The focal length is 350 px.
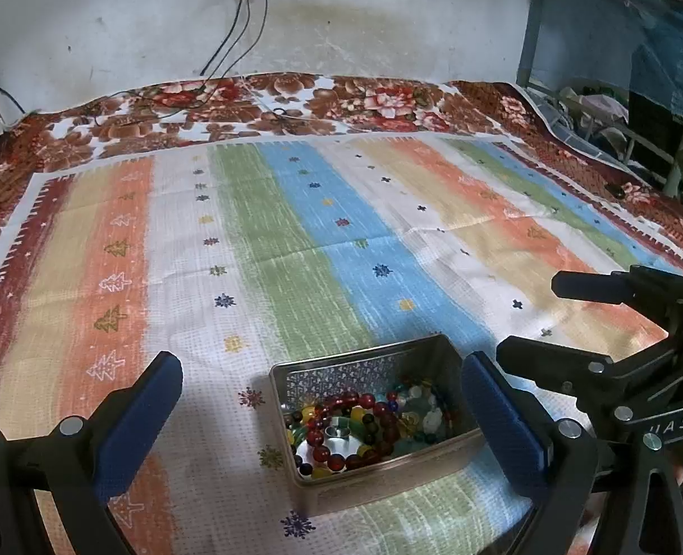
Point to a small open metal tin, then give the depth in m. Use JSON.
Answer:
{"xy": [374, 415], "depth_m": 0.264}

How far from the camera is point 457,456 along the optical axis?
206mm

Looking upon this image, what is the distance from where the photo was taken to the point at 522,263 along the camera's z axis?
0.466 metres

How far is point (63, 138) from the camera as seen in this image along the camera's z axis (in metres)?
0.636

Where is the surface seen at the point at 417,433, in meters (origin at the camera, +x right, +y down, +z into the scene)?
(0.062, 0.124, 0.251)

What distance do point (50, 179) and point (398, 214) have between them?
71.5 centimetres

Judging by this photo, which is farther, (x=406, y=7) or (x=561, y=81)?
(x=561, y=81)

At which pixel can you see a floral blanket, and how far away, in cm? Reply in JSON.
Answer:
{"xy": [371, 104], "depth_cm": 96.0}

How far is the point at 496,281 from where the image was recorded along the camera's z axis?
0.431 m

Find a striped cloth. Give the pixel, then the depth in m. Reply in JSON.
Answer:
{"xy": [292, 238], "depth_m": 0.459}

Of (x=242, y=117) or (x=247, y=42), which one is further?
(x=247, y=42)

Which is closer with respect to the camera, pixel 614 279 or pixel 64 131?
pixel 614 279

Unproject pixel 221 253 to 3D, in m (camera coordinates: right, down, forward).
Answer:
(-0.150, -0.029, 0.414)

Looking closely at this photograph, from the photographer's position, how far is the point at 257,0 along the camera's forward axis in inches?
31.69

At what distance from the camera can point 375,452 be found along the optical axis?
0.236 meters

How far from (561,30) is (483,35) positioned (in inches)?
19.10

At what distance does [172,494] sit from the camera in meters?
0.191

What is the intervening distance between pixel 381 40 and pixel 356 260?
39.95 inches

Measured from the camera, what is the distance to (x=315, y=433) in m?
0.246

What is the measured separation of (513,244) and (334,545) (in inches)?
19.34
